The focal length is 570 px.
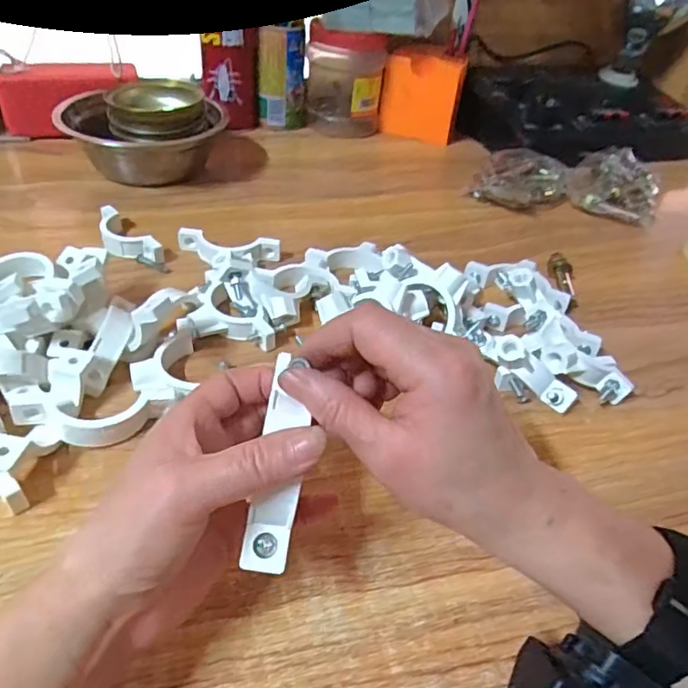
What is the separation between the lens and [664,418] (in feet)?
1.254

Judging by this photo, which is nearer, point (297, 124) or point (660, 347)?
point (660, 347)

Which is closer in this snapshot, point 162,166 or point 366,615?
point 366,615

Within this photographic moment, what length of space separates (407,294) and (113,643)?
0.290m

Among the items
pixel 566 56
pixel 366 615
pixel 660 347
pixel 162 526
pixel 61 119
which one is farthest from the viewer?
pixel 566 56

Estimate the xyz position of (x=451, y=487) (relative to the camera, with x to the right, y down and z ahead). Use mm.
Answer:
(40, 53, 211)

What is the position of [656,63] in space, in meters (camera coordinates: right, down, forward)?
(0.475, -0.427, 0.860)

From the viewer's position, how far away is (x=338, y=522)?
1.010ft

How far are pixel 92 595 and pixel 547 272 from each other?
448 mm

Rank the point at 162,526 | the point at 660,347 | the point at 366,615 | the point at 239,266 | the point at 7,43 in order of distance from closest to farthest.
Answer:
the point at 162,526 < the point at 366,615 < the point at 239,266 < the point at 660,347 < the point at 7,43

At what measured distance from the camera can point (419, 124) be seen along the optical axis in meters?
0.753

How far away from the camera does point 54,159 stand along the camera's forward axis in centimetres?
62.6

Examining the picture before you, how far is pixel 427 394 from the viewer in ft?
0.680

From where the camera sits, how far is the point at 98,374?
364 mm

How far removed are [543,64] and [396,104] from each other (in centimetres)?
27.1

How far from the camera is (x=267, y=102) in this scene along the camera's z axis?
0.725 m

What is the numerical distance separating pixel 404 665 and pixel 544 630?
7.2cm

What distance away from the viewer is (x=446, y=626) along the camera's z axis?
26.9 cm

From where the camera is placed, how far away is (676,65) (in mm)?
838

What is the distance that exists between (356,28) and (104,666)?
27.37 inches

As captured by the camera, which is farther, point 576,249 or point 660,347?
point 576,249

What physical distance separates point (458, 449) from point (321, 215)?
16.09 inches

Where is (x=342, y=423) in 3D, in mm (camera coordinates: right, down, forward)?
(0, 30, 216)
